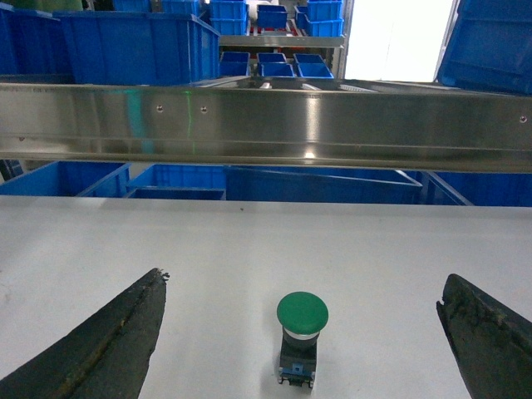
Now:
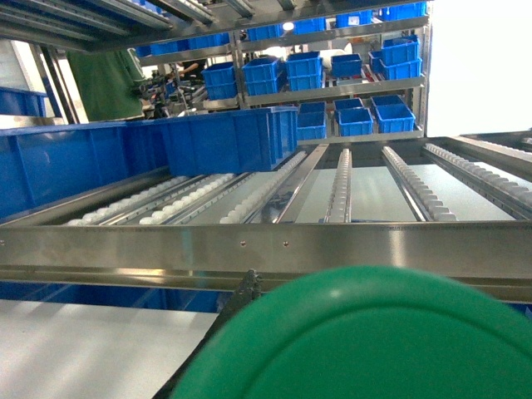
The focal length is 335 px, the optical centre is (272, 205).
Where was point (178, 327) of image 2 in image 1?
[86, 209]
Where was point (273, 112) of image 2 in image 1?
[194, 21]
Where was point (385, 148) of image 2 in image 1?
[304, 85]
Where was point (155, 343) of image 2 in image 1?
[59, 221]
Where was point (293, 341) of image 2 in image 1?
moved
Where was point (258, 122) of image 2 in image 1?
[177, 30]
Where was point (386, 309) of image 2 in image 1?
on the gripper
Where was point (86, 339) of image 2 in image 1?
out of view
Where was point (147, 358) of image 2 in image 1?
[50, 232]
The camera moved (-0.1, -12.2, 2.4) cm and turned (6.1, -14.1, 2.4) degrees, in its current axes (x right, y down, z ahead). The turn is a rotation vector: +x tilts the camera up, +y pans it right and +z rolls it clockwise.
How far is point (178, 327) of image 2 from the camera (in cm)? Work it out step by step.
Match in image 1: (86, 209)
Lens distortion: small
With the camera's turn undone = (86, 209) rotated by (-6.1, 14.1, -2.4) degrees = (183, 248)
Disparity in y = 248 − 327 = -79 px
Pixels from centre = 248 − 205 = 43 px
Depth = (focal length × move down − pixels from centre × move ahead) / disparity = (335 × (-12.2) − 43 × 2.4) / (-79) = (-4087 − 103.2) / (-79) = -4190.2 / (-79) = 53.0 cm
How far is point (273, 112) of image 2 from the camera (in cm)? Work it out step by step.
Match in image 1: (194, 21)
Lens distortion: small
With the camera's turn undone = (194, 21) rotated by (-6.1, 14.1, -2.4) degrees = (273, 71)
Disparity in y = 71 − 112 = -41 px
Pixels from centre = 71 − 205 = -134 px
Depth = (focal length × move down − pixels from centre × move ahead) / disparity = (335 × (-12.2) − (-134) × 2.4) / (-41) = (-4087 − (-321.6)) / (-41) = -3765.4 / (-41) = 91.8 cm
